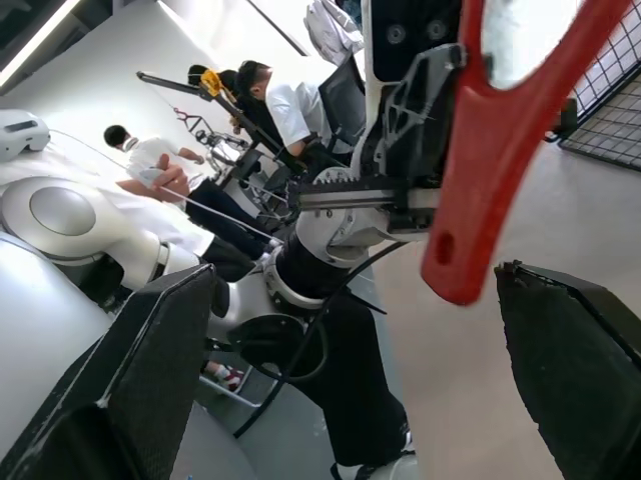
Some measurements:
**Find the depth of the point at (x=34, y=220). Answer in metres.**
Approximately 0.257 metres.

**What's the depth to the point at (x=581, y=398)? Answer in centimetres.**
Approximately 6.9 centimetres.

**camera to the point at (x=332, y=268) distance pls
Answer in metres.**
Approximately 0.307 metres.

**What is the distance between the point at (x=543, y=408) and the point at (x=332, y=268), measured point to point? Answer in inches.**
Approximately 9.1 inches.

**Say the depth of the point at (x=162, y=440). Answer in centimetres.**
Approximately 6.9 centimetres.

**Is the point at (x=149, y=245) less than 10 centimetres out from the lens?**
No.

